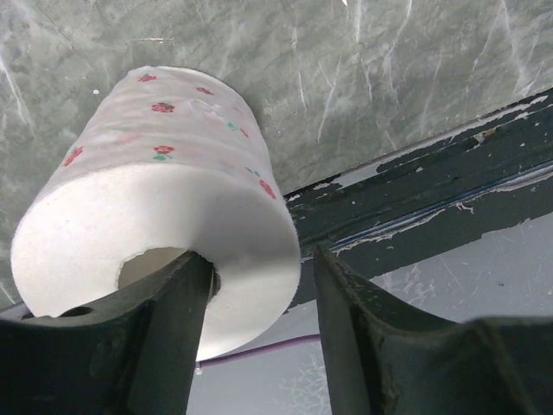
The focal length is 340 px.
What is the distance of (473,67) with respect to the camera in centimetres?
21.1

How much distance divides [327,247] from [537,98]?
0.181 meters

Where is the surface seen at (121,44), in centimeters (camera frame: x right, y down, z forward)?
(-8.4, -9.0, 18.3)

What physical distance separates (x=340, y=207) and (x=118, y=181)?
19.1 centimetres

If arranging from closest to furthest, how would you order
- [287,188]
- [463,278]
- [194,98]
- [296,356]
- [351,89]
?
[194,98] → [351,89] → [287,188] → [463,278] → [296,356]

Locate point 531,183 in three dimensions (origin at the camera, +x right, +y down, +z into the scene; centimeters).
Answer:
(20.4, -2.1, 26.6)

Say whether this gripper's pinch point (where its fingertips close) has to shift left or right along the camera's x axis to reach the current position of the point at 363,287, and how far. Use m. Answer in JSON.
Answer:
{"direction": "right", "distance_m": 0.023}

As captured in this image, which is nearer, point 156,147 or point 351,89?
point 156,147

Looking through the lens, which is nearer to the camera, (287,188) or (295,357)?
(287,188)

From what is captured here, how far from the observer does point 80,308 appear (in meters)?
0.078

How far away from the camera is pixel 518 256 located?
32.0 centimetres

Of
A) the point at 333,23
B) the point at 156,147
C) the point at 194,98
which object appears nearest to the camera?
the point at 156,147

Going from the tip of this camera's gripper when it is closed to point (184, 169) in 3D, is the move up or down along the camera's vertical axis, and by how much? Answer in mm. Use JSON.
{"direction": "up", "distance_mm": 31}

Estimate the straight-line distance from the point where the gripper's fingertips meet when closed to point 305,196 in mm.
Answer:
112

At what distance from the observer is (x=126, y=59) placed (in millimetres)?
187

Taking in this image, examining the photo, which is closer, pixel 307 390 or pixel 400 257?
pixel 400 257

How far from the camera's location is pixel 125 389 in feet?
0.224

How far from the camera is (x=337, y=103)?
0.216 meters

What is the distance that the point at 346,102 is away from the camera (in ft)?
0.709

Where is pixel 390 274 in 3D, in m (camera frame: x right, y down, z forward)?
(0.106, 0.060, 0.312)

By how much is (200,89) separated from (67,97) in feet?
0.291

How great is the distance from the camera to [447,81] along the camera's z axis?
21.5 centimetres

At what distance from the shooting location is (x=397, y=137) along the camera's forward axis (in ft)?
0.772

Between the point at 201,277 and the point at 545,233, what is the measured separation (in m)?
0.327

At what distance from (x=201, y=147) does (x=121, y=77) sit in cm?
11.4

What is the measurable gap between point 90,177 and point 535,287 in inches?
16.77

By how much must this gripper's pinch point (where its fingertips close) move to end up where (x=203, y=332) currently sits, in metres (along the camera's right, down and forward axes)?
(-0.033, 0.036, 0.001)
